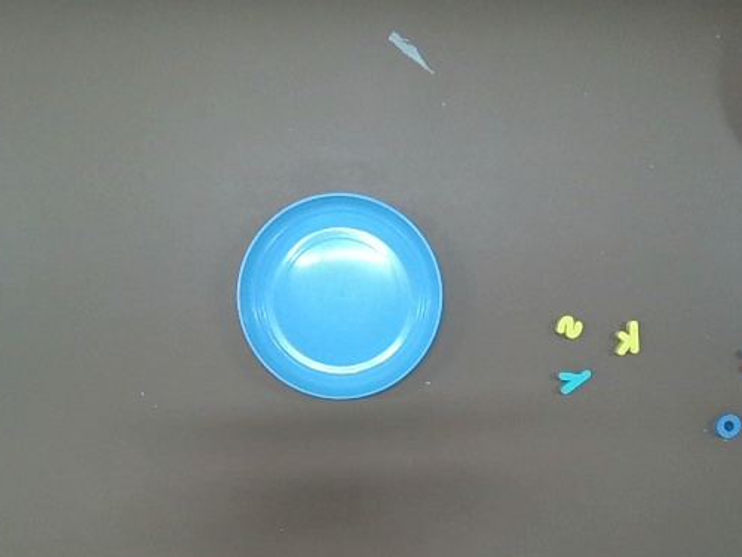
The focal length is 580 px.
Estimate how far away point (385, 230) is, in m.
0.555
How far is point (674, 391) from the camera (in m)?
0.591
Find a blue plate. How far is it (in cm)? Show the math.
Location: (340, 278)
Edge pixels: (339, 193), (339, 398)
Apparent size = 398 - 193 = 205 px
True size ≈ 19.7 cm
Distance from the camera = focal length * true size / apparent size = 580 * 19.7 / 205 = 55.7 cm
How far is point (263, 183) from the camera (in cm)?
56.2
